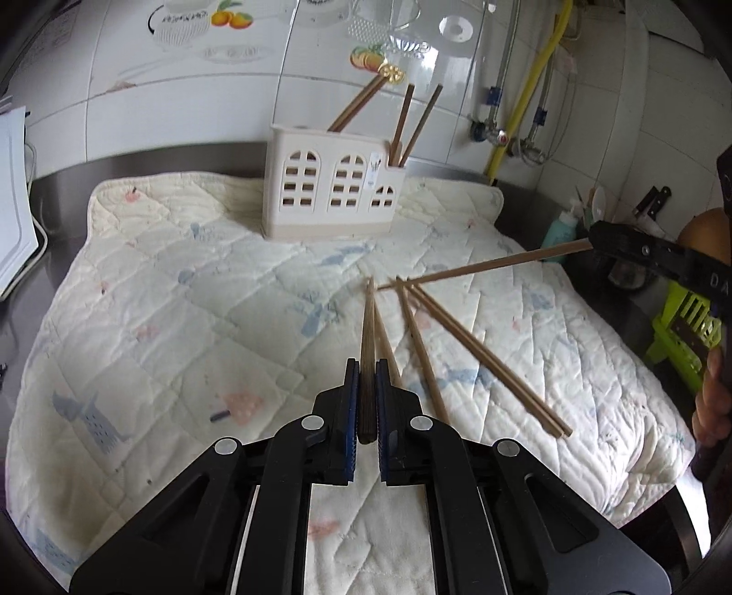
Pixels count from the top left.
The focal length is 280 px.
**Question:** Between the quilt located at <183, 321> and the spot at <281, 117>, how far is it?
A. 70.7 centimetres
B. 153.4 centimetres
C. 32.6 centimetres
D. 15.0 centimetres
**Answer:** C

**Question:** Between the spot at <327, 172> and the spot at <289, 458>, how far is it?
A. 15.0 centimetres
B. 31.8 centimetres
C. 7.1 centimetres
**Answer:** B

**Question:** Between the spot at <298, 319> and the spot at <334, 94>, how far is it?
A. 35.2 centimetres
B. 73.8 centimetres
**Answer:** A

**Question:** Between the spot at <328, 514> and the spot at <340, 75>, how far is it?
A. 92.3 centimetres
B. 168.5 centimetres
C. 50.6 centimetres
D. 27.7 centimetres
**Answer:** C

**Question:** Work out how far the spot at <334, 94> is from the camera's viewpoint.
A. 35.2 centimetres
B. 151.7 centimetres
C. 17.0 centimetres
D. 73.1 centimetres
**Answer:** A

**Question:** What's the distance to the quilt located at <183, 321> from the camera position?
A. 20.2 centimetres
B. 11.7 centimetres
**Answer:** A

